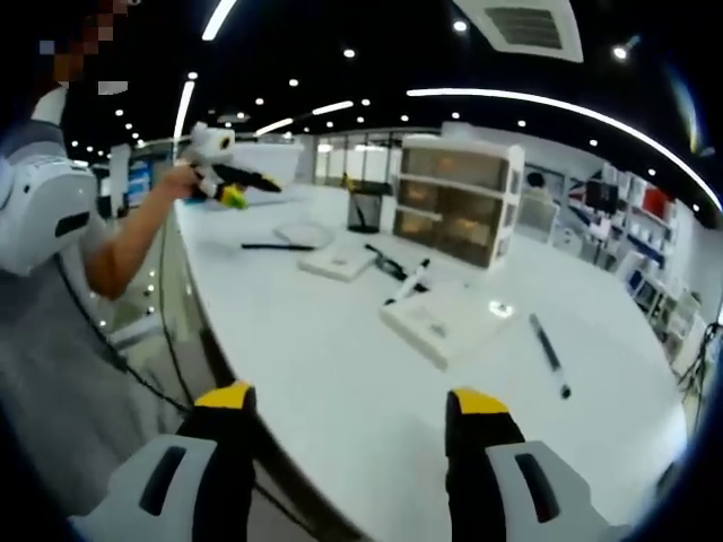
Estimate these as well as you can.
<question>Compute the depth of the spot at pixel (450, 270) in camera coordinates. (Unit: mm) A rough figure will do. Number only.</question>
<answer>385</answer>
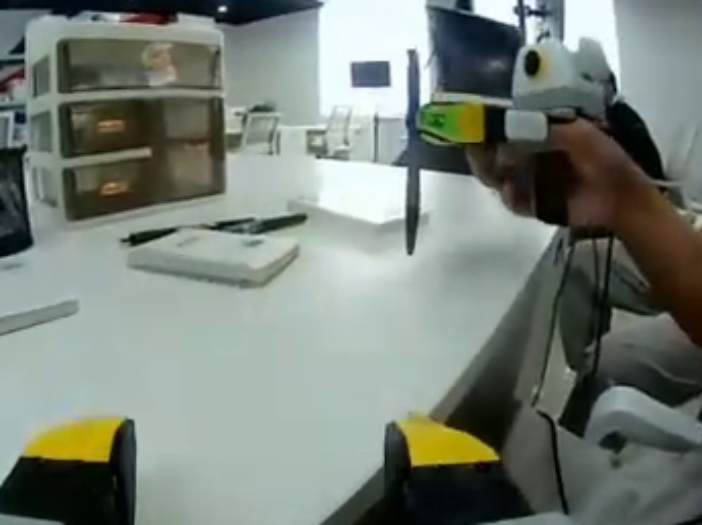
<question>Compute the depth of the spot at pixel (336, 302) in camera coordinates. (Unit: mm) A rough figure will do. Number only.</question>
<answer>266</answer>
